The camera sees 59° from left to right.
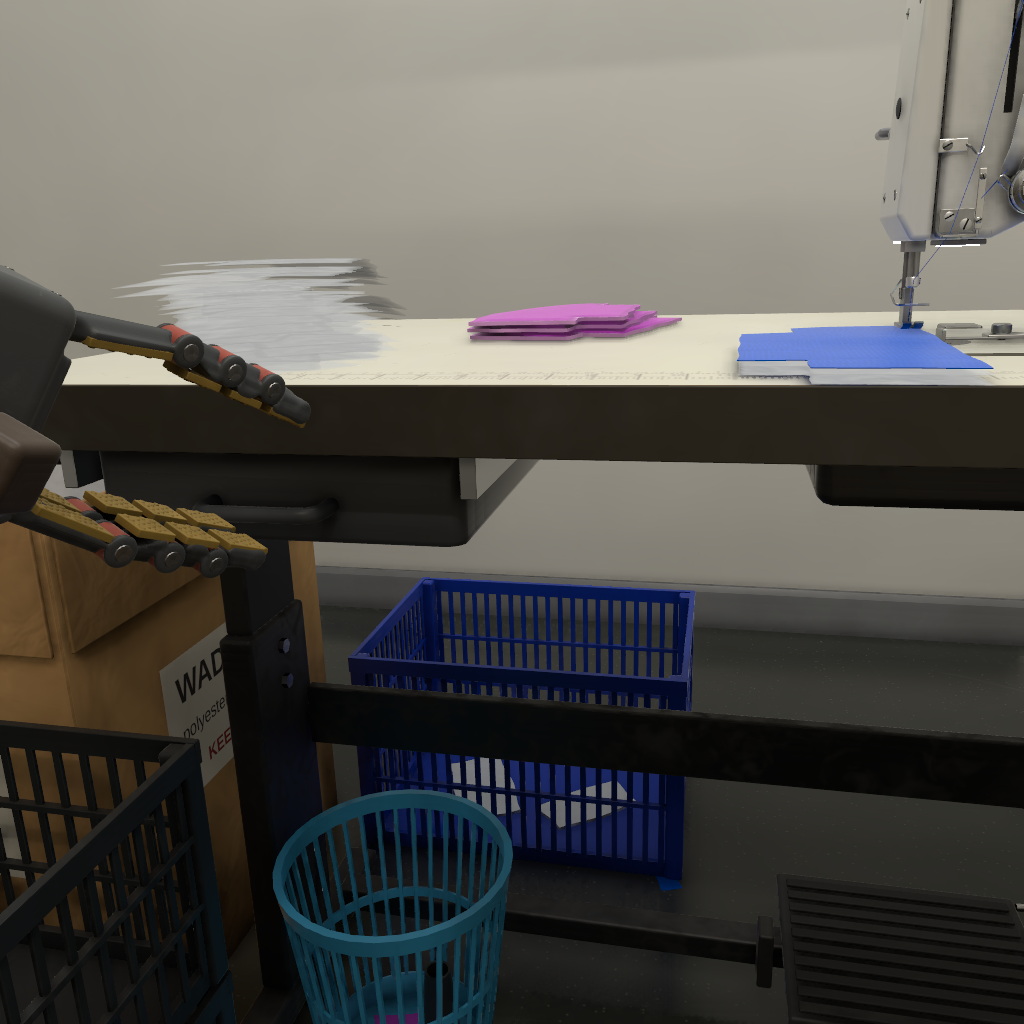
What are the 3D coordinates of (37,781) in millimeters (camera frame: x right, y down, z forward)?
(-408, 232, 779)

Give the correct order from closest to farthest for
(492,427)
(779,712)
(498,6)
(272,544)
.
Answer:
(492,427) < (272,544) < (779,712) < (498,6)

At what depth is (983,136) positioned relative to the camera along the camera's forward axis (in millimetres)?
557

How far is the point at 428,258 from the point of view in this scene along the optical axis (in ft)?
6.513

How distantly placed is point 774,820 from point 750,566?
75.1cm

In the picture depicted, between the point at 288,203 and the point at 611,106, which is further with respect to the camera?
the point at 288,203

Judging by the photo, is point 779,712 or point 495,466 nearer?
point 495,466

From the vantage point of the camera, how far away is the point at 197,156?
6.684ft

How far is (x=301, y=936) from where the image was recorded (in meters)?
0.834

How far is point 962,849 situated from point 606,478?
102.4cm

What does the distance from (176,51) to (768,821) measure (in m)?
1.949

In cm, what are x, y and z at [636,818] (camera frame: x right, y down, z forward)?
(18.7, 46.1, 136.4)

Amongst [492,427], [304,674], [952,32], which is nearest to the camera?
[492,427]

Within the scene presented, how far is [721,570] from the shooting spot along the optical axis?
203.1 centimetres

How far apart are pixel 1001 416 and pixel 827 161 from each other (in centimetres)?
152.2

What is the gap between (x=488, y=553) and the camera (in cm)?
214.5

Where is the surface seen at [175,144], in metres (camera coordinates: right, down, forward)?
(-0.757, -0.827, 2.041)

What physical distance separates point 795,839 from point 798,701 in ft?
1.428

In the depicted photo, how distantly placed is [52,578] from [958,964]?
94.1cm

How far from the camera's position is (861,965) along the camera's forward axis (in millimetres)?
906

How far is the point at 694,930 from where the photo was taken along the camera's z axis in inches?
40.44

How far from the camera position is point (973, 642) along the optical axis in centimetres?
193.8

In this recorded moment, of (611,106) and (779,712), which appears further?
(611,106)
